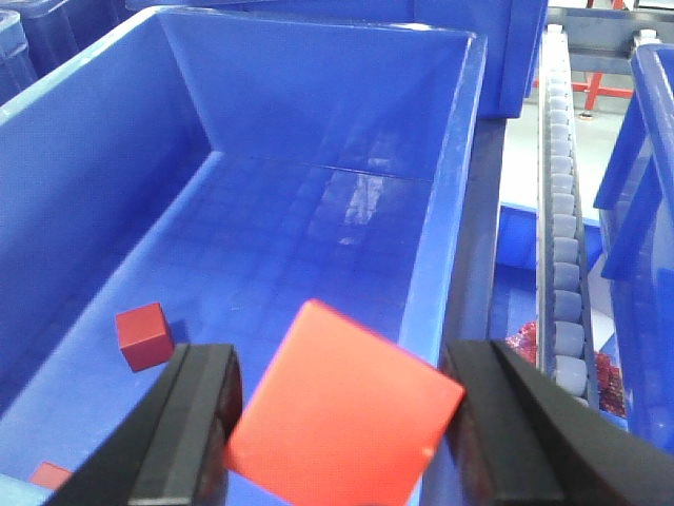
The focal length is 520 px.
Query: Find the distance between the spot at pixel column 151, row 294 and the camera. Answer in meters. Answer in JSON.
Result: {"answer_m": 0.481}
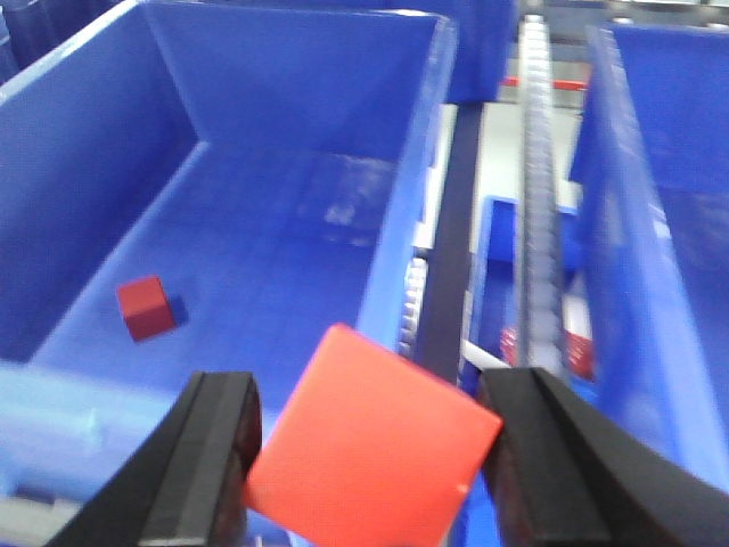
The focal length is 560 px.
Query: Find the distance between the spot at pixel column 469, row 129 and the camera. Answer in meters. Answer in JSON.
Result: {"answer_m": 0.693}
